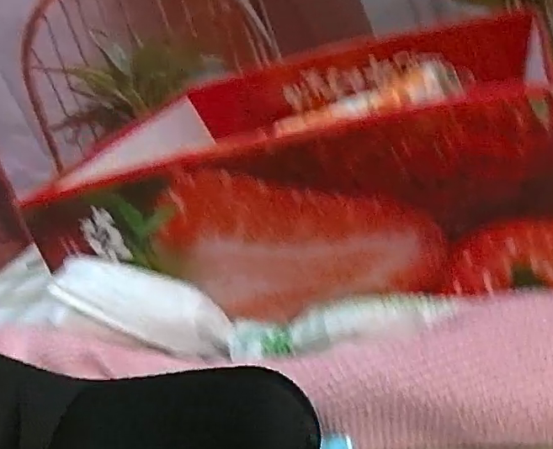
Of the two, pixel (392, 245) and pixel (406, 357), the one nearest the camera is pixel (406, 357).
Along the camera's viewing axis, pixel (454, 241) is 27.5cm out.
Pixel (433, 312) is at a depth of 27.6cm.
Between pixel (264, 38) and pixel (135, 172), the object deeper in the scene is pixel (264, 38).
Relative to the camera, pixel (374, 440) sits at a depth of 25.1cm.
